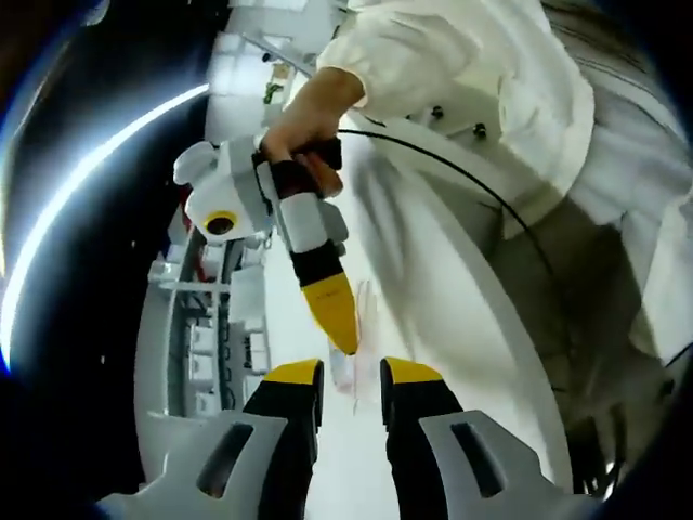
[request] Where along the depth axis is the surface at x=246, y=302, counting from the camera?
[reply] 1.459 meters
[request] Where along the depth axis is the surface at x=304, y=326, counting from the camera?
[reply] 0.429 meters
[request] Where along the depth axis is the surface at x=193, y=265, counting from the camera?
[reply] 2.783 meters
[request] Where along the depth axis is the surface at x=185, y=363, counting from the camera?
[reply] 2.124 meters
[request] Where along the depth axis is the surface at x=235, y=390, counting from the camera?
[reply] 2.197 meters
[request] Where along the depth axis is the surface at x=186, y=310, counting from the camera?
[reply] 2.583 meters
